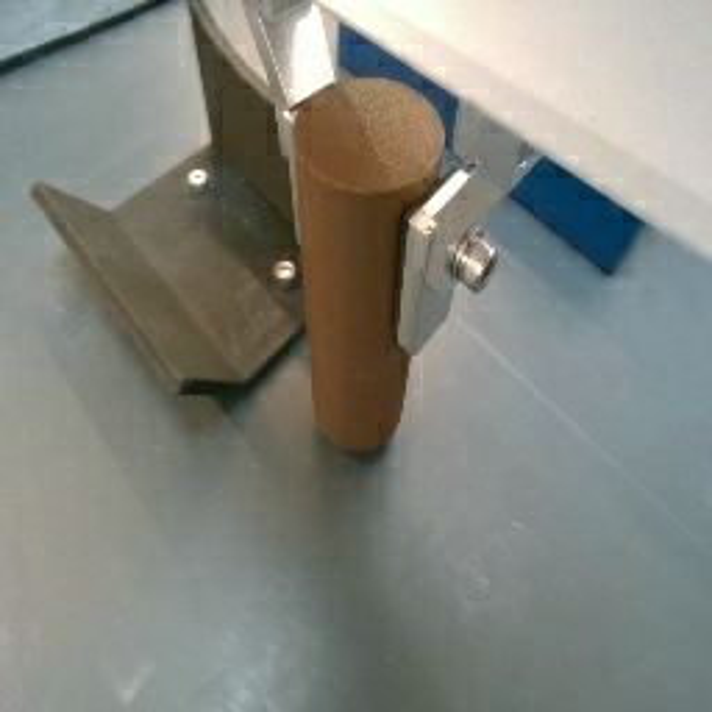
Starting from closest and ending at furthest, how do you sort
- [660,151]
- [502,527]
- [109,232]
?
[660,151] → [502,527] → [109,232]

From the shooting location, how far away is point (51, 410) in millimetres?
196

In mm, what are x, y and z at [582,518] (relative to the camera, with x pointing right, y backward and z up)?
(102, -188, -53)

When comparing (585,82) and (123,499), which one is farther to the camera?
(123,499)

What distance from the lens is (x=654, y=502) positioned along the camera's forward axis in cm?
19.3

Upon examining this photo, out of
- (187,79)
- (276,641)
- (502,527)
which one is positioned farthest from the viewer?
(187,79)

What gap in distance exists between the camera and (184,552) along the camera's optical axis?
0.173 metres

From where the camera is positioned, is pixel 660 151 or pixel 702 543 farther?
pixel 702 543

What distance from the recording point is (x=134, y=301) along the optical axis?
18.4 centimetres

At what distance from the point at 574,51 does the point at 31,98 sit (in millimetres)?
352

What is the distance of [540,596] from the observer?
0.173 metres

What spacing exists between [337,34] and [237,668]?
31.5cm

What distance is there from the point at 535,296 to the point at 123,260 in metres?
0.216

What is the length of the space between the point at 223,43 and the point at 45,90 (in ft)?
0.541

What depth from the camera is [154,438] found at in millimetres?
193

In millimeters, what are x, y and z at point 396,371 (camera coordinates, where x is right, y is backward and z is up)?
(18, -159, -4)

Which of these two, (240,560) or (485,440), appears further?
(485,440)

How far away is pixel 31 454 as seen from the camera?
0.187 m

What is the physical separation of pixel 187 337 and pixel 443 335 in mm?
126

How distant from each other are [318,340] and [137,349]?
11.1cm

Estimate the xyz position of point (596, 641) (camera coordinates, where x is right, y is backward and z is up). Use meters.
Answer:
(0.097, -0.167, -0.083)

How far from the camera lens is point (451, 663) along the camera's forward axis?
0.530 ft

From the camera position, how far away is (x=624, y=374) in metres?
0.222
